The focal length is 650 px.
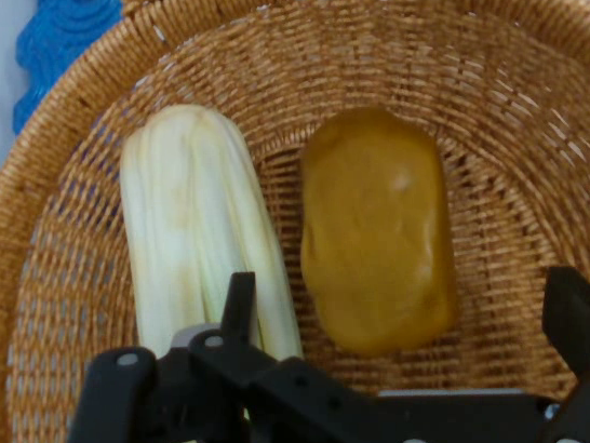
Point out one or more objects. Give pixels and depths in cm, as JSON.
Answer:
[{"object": "woven wicker basket", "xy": [31, 237], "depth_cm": 27.1}]

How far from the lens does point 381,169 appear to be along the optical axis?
22.9cm

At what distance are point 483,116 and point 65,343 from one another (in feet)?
0.662

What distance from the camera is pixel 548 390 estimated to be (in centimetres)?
24.2

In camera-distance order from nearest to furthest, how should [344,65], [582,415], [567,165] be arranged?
1. [582,415]
2. [567,165]
3. [344,65]

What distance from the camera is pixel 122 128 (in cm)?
28.1

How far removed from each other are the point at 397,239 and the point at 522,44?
8.3cm

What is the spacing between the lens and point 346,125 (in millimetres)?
244

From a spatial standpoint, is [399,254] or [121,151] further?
[121,151]

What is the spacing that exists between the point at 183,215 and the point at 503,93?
5.29 inches

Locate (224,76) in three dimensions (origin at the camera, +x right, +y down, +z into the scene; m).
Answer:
(-0.031, -0.064, 0.286)

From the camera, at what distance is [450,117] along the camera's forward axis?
0.902 ft

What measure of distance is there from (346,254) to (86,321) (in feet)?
0.440

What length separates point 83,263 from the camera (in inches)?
11.52

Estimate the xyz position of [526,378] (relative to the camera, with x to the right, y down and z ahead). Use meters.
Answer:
(0.086, 0.058, 0.246)

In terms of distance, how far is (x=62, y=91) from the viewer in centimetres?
25.7

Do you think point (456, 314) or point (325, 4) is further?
point (325, 4)

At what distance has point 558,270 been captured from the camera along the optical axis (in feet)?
0.585
